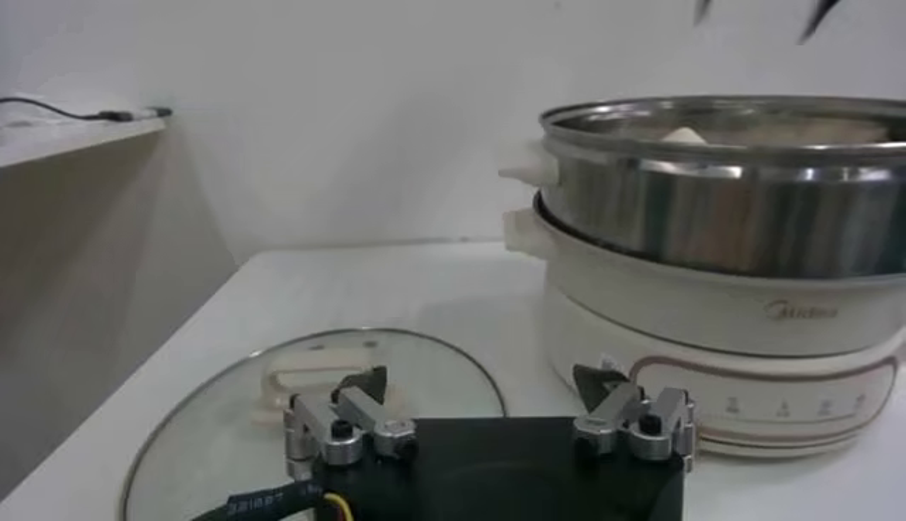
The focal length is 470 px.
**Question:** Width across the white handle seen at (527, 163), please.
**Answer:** approx. 42mm

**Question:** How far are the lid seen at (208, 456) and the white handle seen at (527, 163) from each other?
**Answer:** approx. 328mm

